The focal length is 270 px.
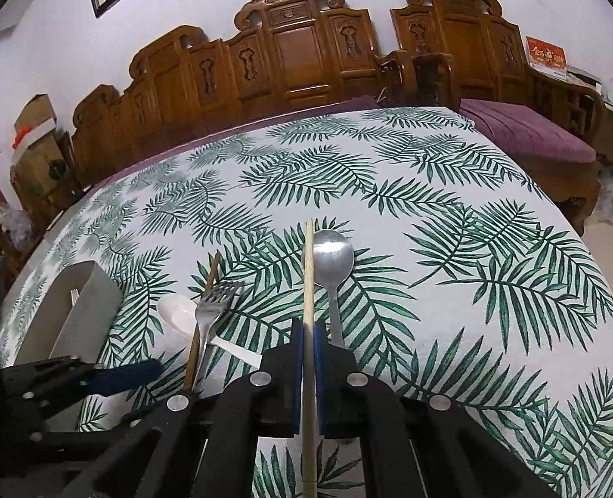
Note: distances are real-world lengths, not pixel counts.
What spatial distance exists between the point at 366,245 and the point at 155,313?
0.700 feet

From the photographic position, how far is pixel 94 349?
194 mm

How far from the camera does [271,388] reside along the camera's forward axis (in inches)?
2.95

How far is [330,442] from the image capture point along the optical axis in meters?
0.121

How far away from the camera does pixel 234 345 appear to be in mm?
183

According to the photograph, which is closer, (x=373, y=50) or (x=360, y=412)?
(x=360, y=412)

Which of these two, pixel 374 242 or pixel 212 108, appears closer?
pixel 374 242

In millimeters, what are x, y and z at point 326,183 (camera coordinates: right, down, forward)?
(24, -82, 323)

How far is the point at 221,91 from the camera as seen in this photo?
3.631 ft

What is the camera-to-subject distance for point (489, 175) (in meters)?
0.273

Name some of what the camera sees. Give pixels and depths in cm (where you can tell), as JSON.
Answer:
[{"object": "steel spoon", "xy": [333, 254], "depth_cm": 20.4}, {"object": "pale chopstick", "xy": [308, 282]}]

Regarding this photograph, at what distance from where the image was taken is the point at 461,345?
143 millimetres

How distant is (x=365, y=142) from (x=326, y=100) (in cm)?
84.1

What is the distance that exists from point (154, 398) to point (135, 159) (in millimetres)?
1660

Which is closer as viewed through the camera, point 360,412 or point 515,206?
point 360,412

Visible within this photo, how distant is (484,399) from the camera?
113mm

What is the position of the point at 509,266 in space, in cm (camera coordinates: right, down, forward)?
(17.0, 1.2, 17.5)

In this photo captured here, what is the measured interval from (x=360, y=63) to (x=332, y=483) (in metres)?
1.311
